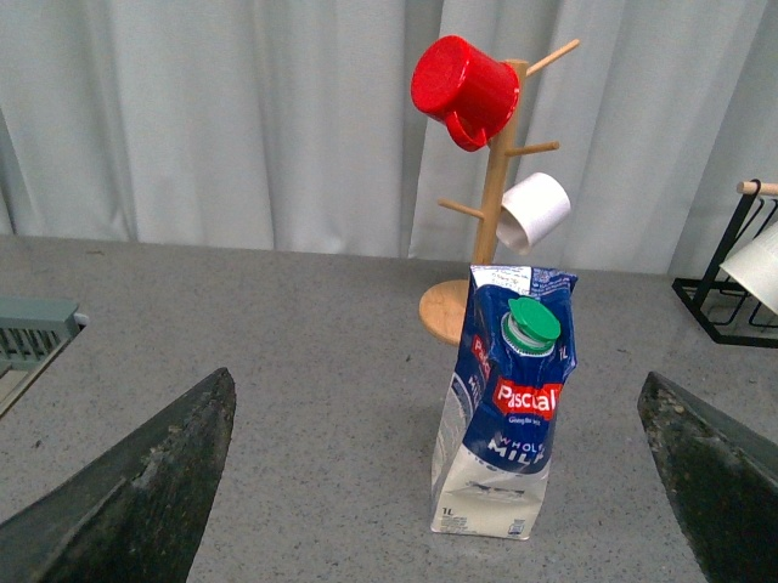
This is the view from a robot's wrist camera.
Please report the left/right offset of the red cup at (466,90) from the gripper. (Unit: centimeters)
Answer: 5.4 cm to the right
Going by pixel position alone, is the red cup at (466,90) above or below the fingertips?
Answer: above
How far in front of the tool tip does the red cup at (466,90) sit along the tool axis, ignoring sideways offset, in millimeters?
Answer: approx. 345 mm
